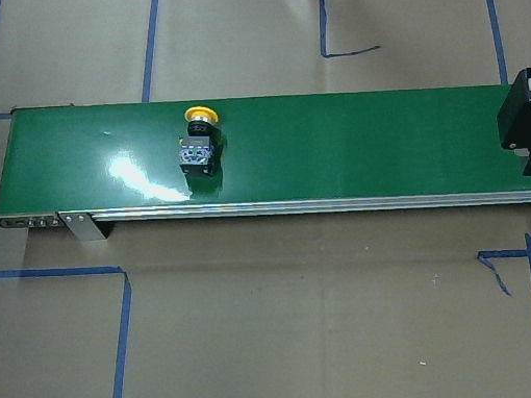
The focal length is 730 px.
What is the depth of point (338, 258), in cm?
88.5
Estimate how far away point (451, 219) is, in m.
0.90
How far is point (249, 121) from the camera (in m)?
0.90
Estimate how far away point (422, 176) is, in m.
0.84
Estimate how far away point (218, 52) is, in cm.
103.4
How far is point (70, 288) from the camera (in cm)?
89.2
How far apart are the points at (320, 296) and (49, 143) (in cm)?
38.5
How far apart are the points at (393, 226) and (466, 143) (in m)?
0.13
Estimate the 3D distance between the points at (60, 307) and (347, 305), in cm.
34.5
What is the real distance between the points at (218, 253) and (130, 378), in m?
0.18
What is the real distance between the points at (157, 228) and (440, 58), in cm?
44.9
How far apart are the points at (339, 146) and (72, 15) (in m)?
0.50
